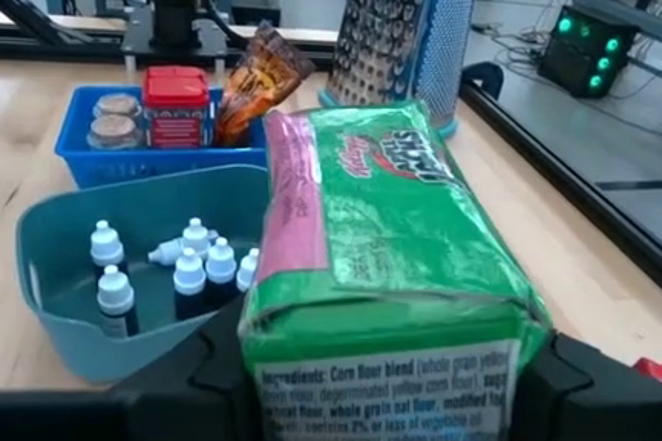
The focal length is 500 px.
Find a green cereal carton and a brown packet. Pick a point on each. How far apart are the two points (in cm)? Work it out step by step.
Green cereal carton: pixel (393, 326), depth: about 6.4 cm
Brown packet: pixel (275, 66), depth: about 40.2 cm
Difference in the image plane: about 13.6 cm
Depth difference = 40.2 - 6.4 = 33.8 cm
Distance = sqrt(difference in the image plane^2 + depth difference^2) = sqrt(13.6^2 + 33.8^2) = 36.4 cm
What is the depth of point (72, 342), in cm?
22.8
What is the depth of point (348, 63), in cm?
54.3
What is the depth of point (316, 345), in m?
0.065
